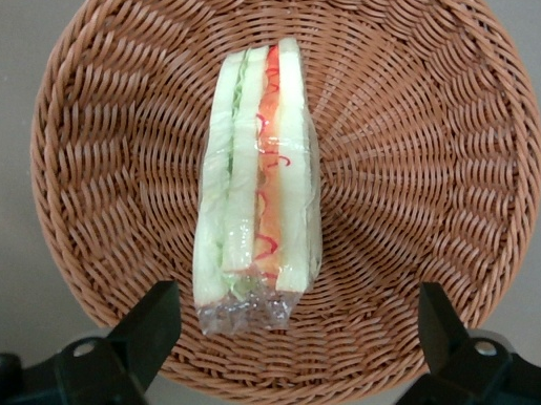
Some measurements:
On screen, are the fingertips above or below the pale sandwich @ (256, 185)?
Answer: below
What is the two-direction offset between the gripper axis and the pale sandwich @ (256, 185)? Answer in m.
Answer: left: 0.022, then up: 0.037
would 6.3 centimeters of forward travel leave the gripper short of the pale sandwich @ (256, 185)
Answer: no
